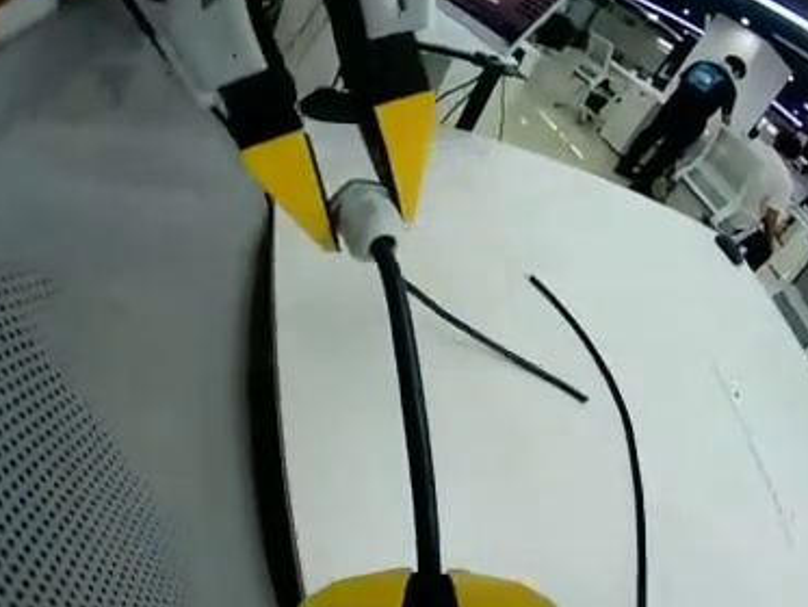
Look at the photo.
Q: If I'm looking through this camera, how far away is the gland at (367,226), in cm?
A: 14 cm
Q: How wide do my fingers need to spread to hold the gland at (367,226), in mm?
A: 20 mm
